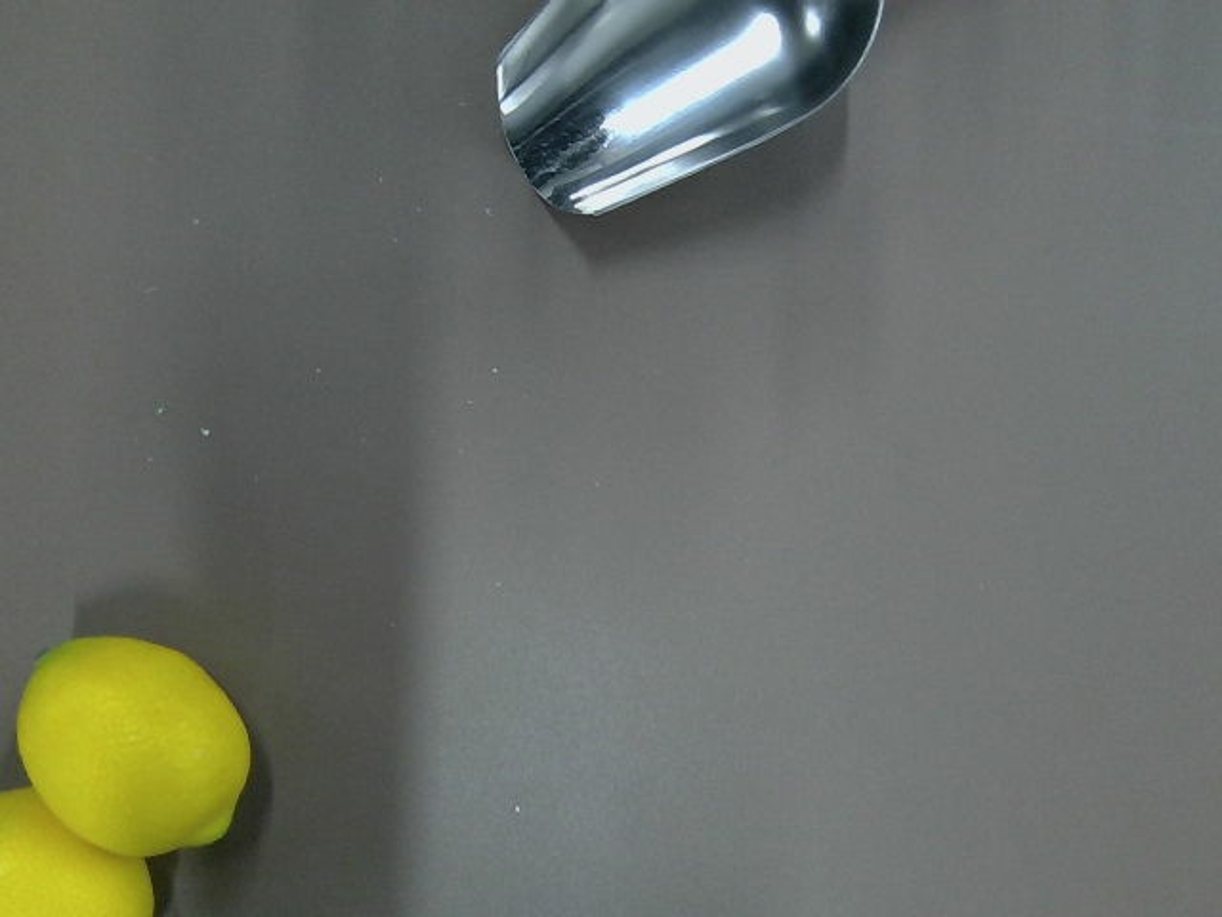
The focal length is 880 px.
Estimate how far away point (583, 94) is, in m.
0.333
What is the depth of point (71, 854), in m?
0.311
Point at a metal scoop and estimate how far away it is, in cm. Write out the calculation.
Pixel: (669, 98)
Opposite edges: (499, 107), (821, 107)
Span in pixels = 821 − 499 = 322 px
True span ≈ 12.1 cm
Depth = focal length × true span / span in pixels = 880 × 12.1 / 322 = 33.1 cm
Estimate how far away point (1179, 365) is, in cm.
36.4
